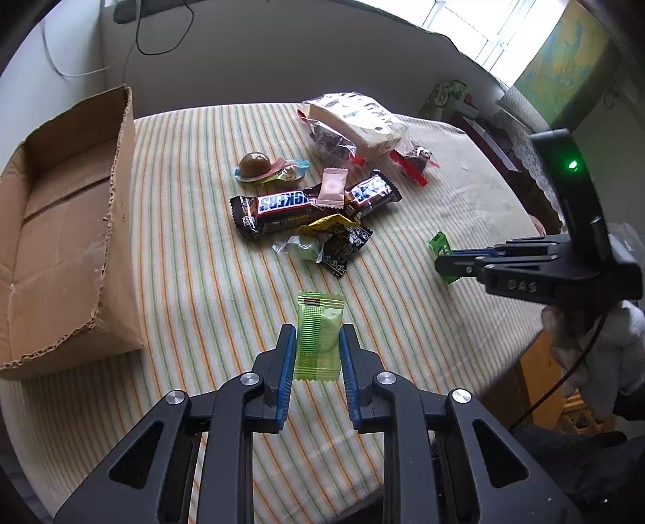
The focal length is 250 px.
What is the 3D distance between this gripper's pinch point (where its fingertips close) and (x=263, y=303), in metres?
0.04

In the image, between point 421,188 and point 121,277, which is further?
point 421,188

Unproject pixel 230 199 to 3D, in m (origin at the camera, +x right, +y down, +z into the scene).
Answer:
(-0.065, -0.052, 0.177)

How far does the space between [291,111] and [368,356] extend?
0.29 meters

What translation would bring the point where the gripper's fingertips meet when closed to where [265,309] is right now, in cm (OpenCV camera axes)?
(-3.2, -0.7, 2.3)

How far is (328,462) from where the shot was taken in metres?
0.12

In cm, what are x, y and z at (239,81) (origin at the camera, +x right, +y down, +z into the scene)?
(-20.2, -49.1, 49.6)

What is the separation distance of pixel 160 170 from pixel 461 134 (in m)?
0.51

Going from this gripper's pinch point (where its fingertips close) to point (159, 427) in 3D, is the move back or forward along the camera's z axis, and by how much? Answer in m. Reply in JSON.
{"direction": "back", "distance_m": 0.080}

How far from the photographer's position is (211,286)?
5.92 inches

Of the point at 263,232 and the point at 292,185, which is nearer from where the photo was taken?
the point at 263,232

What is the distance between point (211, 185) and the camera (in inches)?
7.38

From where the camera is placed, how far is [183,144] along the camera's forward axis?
7.85 inches

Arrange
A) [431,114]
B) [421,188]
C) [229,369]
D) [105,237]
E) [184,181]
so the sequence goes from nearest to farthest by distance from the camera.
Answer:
[105,237] < [229,369] < [184,181] < [421,188] < [431,114]

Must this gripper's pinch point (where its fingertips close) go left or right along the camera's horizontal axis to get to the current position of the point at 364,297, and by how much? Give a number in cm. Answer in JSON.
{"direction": "right", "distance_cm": 3.5}

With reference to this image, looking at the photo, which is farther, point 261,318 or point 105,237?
point 261,318

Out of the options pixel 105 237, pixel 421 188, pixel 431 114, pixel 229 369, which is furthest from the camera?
pixel 431 114

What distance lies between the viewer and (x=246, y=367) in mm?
134

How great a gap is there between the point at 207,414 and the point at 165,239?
0.14 meters

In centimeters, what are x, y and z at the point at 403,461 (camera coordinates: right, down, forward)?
(2.1, 4.6, 4.2)

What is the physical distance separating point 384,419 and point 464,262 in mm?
139

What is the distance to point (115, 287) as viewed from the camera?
3.58 inches

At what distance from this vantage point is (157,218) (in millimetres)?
161

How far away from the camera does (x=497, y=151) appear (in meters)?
0.68

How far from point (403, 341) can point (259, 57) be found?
2.230 feet

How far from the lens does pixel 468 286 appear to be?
0.20 m

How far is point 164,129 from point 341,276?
0.25m
